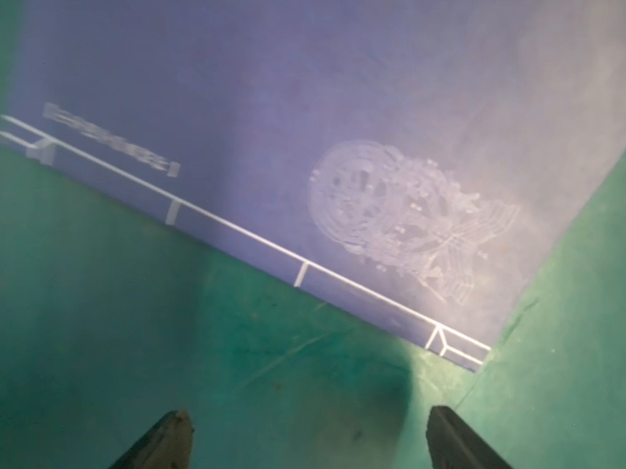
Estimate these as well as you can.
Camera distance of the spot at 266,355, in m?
Around 0.113m
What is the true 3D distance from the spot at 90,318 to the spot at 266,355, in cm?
Around 7.4cm
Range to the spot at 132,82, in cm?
Around 10.0cm
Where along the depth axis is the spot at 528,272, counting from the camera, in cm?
Around 10.1cm
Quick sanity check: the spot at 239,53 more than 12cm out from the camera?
No
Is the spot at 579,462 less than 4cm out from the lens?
No
